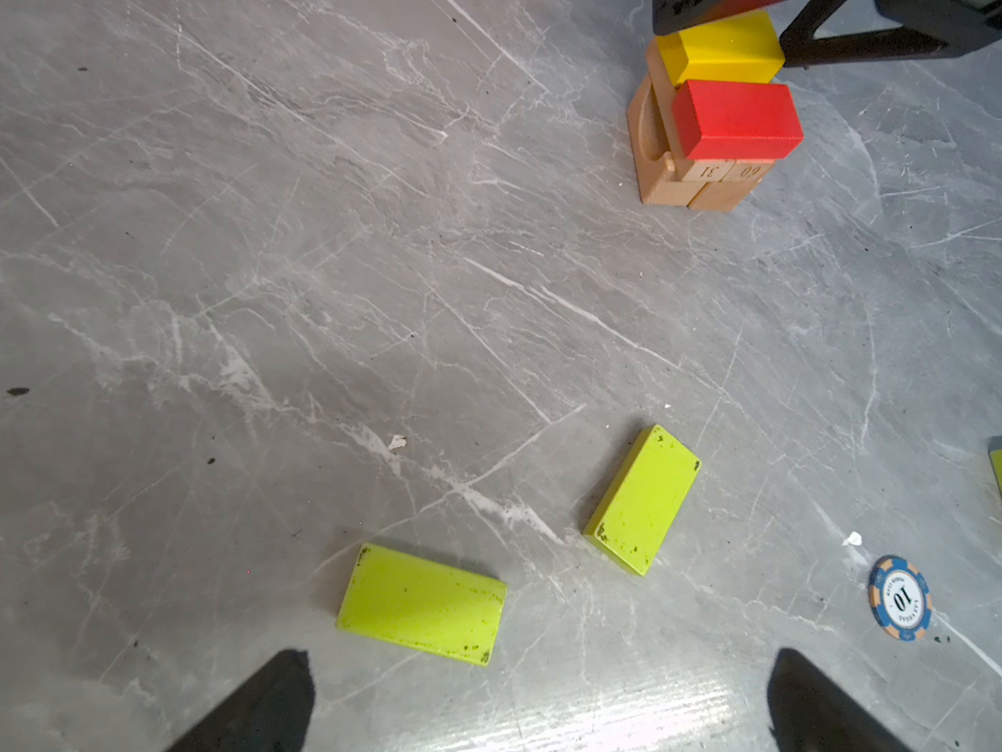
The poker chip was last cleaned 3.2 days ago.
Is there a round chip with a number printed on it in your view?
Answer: Yes, there is.
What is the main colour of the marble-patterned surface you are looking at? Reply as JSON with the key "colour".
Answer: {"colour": "grey"}
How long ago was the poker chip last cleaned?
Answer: 3.2 days ago
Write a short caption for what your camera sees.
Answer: Lime green blocks and a poker chip lie on a marble-patterned surface near a small stack of coloured and wooden blocks.
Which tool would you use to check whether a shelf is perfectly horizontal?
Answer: A spirit level
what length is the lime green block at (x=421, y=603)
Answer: Roughly 0.060 meters
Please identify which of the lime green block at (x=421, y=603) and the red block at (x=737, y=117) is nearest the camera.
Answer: The lime green block
